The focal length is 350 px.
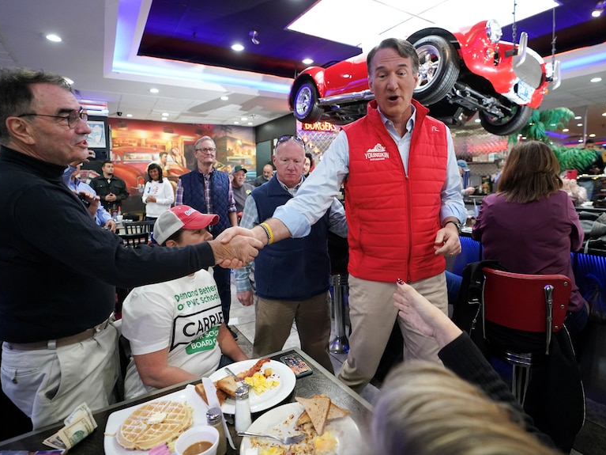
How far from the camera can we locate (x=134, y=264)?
4.07 feet

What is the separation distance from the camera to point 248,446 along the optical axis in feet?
3.06

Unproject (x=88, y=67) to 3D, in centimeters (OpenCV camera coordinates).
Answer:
(-376, -279, 611)

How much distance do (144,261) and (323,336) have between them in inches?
58.4

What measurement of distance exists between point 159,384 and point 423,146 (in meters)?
1.61

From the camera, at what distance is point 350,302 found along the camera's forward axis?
180 cm

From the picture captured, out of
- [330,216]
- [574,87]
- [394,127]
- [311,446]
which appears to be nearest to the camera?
[311,446]

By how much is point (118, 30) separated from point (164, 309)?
225 inches

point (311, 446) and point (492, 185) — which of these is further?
point (492, 185)

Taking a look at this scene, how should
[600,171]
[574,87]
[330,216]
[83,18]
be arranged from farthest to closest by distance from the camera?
[600,171] → [574,87] → [83,18] → [330,216]

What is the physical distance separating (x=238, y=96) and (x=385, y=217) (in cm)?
767

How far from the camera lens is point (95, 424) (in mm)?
1024

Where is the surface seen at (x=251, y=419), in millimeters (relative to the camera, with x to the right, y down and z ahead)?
(-157, 590, 1070)

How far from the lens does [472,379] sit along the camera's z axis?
88cm

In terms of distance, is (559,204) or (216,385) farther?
(559,204)

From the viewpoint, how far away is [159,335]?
1.47 meters

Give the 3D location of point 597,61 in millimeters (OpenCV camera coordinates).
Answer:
(5532, -3113, 6510)

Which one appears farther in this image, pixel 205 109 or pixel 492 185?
pixel 205 109

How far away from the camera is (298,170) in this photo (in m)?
2.36

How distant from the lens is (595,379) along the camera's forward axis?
2.45m

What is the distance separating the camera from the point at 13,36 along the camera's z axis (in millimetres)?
4691

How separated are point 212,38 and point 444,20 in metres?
4.23

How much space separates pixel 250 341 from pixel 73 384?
238 centimetres
